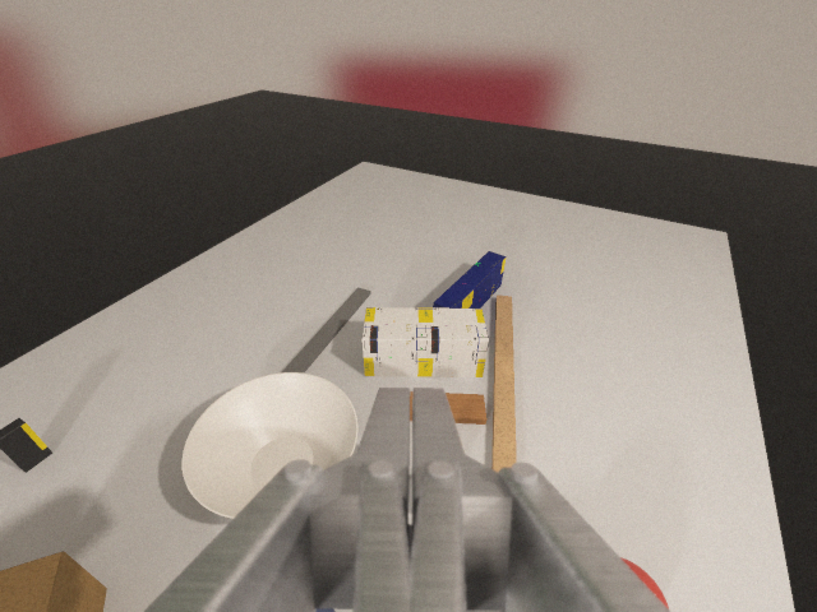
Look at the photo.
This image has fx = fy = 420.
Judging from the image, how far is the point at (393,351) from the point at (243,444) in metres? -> 0.181
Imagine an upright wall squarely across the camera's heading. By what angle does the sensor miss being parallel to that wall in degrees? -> 38
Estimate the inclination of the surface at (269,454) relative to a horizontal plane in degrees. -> 0
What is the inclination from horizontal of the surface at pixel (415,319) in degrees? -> 0
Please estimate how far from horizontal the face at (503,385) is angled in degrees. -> 0
